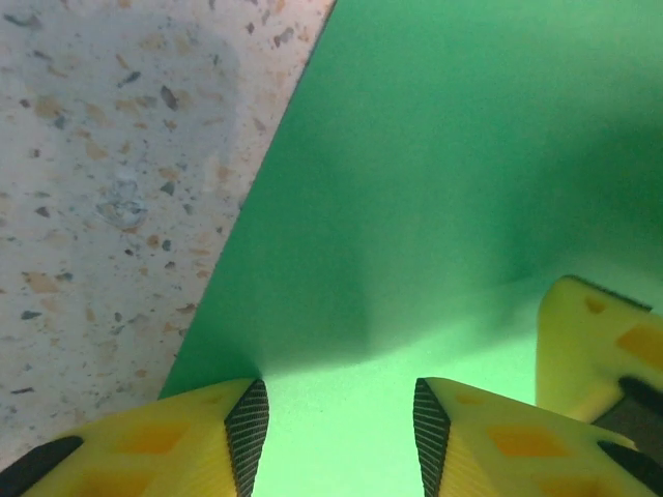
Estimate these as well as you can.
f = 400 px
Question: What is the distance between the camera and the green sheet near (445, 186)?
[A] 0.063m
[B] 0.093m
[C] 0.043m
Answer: [B] 0.093m

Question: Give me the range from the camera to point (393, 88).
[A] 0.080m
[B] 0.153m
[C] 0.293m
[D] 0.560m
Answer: [A] 0.080m

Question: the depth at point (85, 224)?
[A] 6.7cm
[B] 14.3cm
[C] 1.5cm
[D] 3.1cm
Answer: [A] 6.7cm

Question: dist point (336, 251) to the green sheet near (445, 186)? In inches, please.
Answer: 1.2in

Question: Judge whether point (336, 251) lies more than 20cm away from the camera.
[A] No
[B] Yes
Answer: [A] No

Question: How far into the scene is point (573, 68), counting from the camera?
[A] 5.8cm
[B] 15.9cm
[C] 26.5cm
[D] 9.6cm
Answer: [D] 9.6cm

